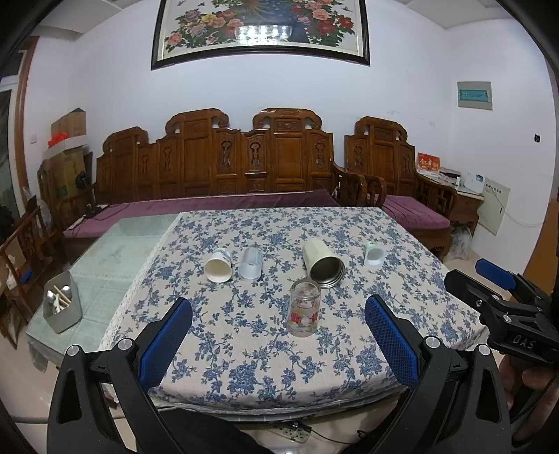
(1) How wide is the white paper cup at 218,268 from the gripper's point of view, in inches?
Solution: 2.7
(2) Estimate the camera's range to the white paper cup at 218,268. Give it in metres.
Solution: 0.518
